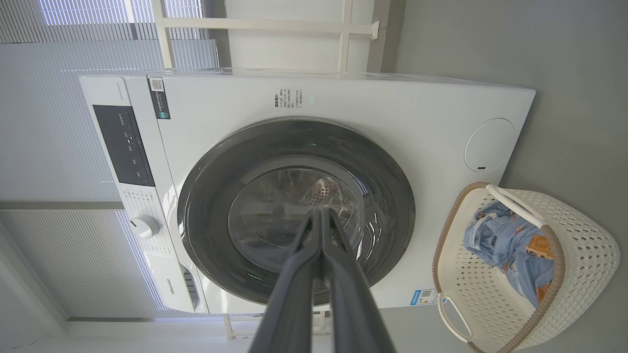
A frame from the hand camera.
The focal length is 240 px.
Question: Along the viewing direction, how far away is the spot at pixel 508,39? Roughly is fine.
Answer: 47 cm

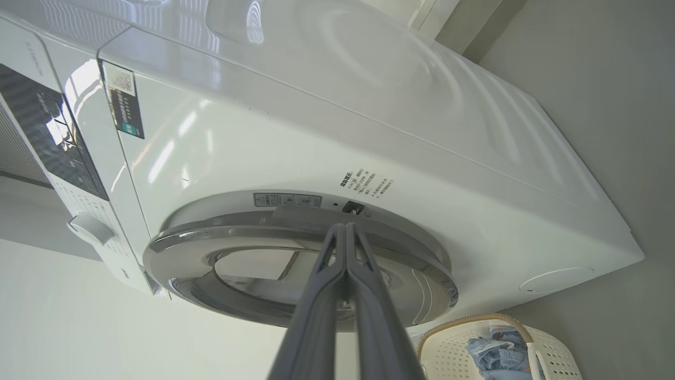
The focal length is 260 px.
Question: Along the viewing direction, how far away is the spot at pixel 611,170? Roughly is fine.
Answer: 42 cm

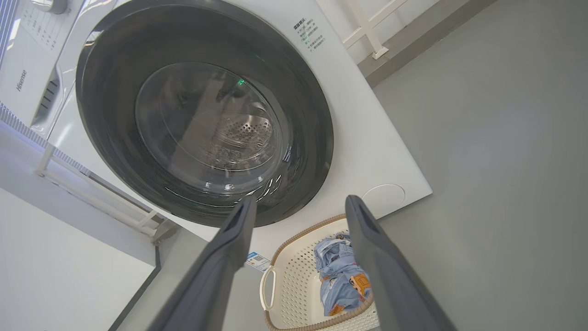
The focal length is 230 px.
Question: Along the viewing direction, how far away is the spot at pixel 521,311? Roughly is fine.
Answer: 31 cm

